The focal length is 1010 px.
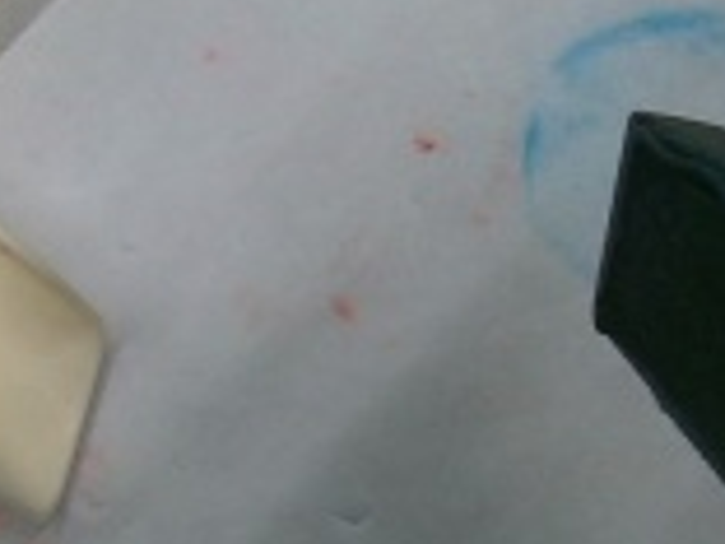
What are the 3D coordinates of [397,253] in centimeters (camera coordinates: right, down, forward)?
(0.4, -0.3, 14.9)

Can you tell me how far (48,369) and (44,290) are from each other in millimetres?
13

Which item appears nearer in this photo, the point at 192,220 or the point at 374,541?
the point at 374,541

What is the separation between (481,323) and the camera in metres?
0.143

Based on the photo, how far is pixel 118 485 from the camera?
13.9 centimetres

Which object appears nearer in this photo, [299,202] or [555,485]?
[555,485]

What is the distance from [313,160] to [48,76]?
53 millimetres

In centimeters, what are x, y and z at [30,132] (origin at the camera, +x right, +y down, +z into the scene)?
(-5.8, -2.4, 16.8)

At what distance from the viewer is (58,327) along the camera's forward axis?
0.151m

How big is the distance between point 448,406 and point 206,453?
0.110 feet

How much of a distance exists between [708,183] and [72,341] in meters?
0.095

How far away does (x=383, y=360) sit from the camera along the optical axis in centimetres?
14.2

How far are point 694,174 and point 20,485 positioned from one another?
0.324 ft

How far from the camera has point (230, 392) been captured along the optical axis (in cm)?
14.3

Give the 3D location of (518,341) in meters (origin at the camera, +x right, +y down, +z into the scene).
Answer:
(0.020, 0.009, 0.141)

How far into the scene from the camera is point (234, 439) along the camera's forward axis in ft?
0.459

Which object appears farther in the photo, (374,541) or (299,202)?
(299,202)

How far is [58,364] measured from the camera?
148 mm

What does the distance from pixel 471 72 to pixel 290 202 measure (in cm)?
3.5

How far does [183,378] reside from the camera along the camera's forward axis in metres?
0.145

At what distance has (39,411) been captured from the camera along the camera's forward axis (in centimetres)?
14.5
